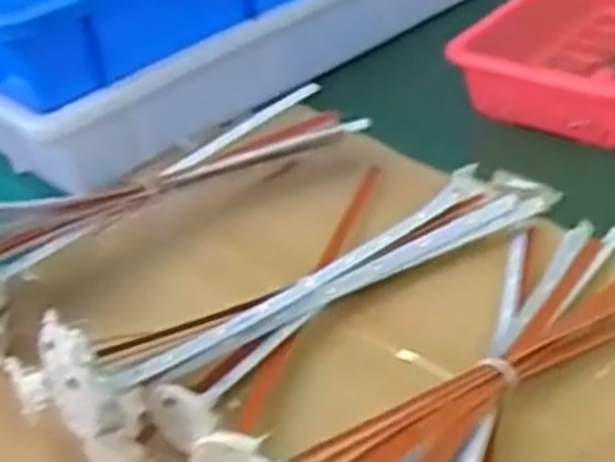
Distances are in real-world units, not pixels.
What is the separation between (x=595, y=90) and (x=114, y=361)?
41.6 cm

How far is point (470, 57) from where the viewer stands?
0.72 metres

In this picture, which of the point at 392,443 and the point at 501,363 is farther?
the point at 501,363

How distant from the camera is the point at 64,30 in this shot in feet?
2.20

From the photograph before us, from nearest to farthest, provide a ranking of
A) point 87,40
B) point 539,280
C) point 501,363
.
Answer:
point 501,363 < point 539,280 < point 87,40

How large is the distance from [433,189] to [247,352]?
0.698 feet

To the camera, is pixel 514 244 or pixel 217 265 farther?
pixel 217 265

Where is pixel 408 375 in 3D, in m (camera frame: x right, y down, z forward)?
(0.059, 0.085, 0.543)

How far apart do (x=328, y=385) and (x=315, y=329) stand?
0.118 ft

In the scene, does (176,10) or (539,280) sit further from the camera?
(176,10)

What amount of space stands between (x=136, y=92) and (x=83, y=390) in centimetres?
34.0

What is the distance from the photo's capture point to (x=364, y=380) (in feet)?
1.75

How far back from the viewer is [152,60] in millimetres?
736

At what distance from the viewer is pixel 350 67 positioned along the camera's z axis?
880mm

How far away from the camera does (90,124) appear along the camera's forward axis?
0.73 meters

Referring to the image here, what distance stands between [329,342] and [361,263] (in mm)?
59

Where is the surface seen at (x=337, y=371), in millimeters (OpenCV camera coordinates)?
(18, 80, 537)

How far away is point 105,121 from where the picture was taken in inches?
29.10

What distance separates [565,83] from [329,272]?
0.27 metres

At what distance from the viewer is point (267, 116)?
2.437 feet

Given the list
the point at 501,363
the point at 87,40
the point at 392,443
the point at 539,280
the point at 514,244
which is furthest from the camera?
the point at 87,40

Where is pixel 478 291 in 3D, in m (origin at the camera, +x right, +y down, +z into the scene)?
(0.107, 0.038, 0.580)

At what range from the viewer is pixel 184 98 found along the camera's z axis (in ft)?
2.57
